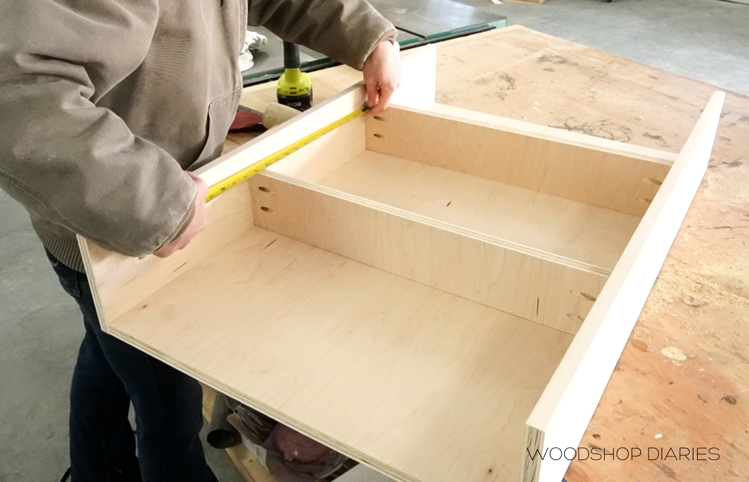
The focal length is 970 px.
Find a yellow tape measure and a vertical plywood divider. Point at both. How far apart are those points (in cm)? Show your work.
Yellow tape measure: pixel (276, 157), depth ≈ 169.0 cm
Vertical plywood divider: pixel (523, 156), depth ≈ 175.0 cm
Offset across the image ≈ 44.2 cm
Depth offset = 175.0 - 169.0 = 6.0 cm
Distance = √(offset across the image² + depth offset²) = √(44.2² + 6.0²) = 44.6 cm
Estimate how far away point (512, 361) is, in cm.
137.4
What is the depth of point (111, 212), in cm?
131.5
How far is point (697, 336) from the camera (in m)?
1.42
